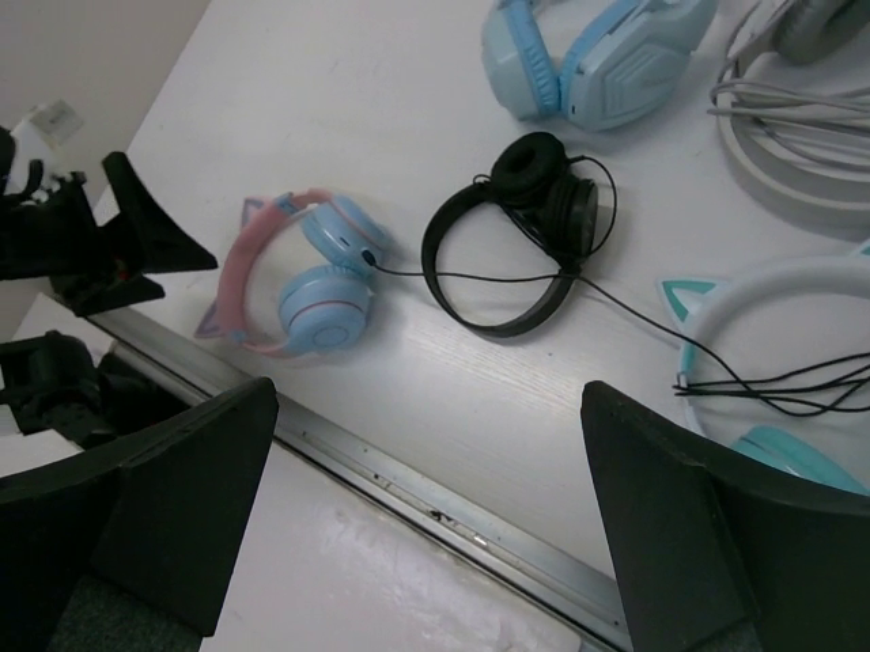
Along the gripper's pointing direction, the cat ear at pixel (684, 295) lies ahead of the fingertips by 19.1 centimetres.
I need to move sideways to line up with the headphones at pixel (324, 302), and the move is 10.2 centimetres to the left.
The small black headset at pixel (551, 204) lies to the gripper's right.
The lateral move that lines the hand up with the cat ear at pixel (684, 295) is 18.2 centimetres to the right.
